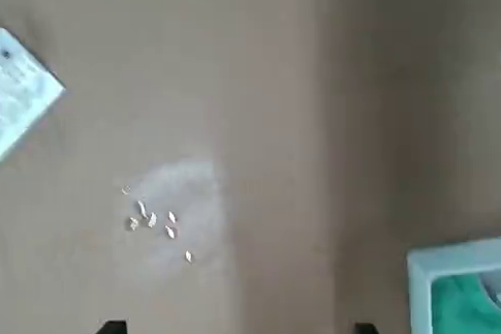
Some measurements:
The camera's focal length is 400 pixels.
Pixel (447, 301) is 0.037 m above the tabletop.
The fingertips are 0.404 m off the tabletop.
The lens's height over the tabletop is 0.538 m.
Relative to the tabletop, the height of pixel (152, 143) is 0.000 m.
